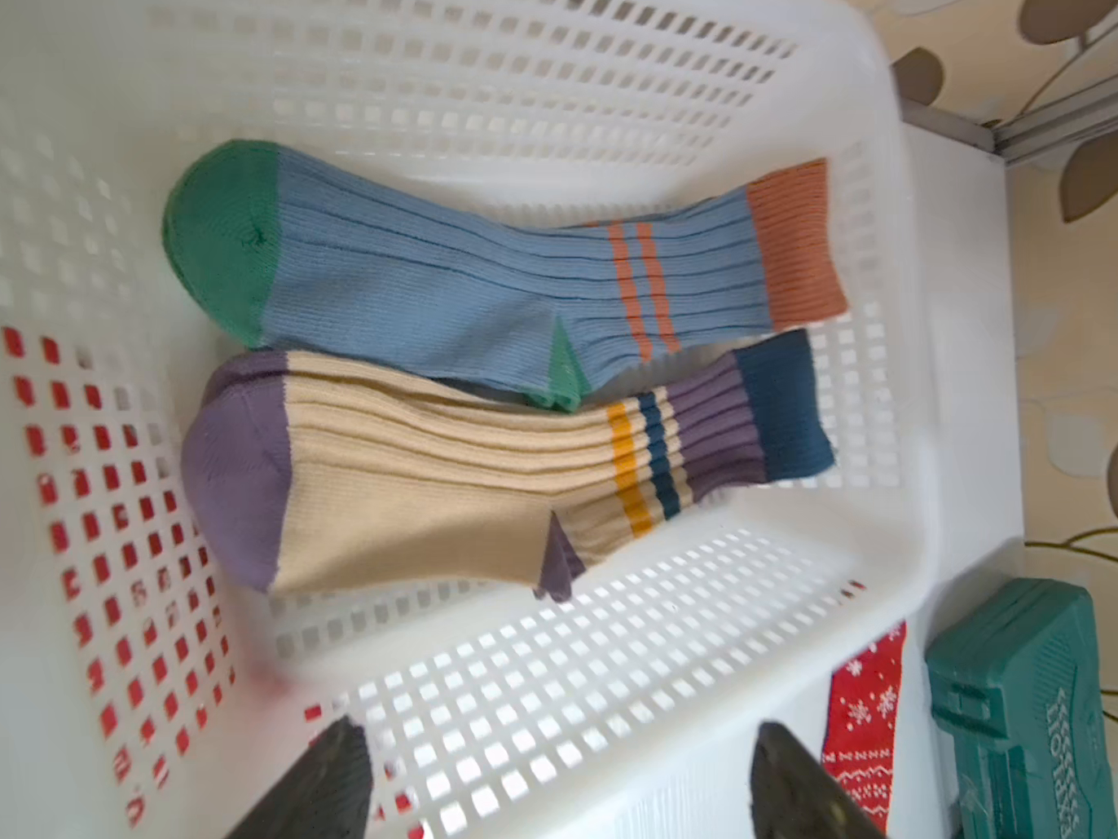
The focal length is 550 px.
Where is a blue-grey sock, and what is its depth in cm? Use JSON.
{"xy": [441, 293], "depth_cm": 23.0}
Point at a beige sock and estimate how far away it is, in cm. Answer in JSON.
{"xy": [441, 478], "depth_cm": 23.3}
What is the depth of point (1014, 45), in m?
0.42
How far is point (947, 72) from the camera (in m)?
0.44
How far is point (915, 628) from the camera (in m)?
0.45
